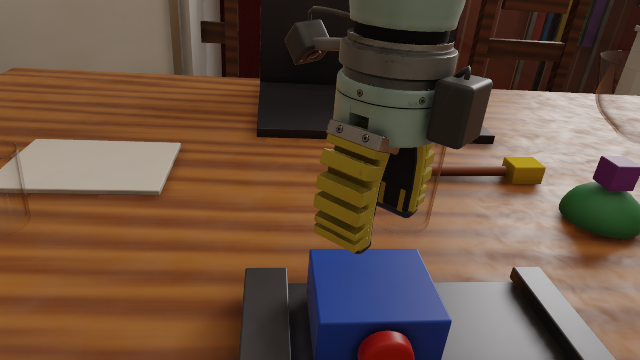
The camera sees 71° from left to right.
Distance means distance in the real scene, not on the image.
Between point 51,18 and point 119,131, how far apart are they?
101.6cm

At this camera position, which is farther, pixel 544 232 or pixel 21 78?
pixel 21 78

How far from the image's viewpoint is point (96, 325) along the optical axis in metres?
0.389

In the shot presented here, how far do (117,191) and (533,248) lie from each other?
526 millimetres

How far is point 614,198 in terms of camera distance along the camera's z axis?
0.573 metres

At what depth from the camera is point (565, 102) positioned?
3.735 ft

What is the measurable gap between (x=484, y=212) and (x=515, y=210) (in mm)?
49

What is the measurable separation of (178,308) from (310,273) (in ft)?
0.432

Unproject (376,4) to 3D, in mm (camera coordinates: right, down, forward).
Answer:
(29, -91, 234)

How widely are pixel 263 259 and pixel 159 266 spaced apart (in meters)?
0.107

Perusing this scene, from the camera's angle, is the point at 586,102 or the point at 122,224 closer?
the point at 122,224

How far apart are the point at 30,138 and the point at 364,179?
0.674 metres

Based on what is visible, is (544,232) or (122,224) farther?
(544,232)

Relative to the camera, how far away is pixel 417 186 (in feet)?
1.069

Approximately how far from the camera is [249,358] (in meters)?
0.333

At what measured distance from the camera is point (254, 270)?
1.388ft

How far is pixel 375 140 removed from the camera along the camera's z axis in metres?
0.253

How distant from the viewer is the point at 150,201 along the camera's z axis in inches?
22.63

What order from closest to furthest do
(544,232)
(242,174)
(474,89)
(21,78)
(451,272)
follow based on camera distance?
(474,89), (451,272), (544,232), (242,174), (21,78)

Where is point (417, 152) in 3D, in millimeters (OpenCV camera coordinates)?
(67, -19, 309)

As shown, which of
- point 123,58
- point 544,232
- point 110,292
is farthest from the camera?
point 123,58

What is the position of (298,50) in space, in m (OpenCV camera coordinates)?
(-0.015, -0.092, 0.319)

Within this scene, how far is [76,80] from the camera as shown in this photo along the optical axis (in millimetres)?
1005
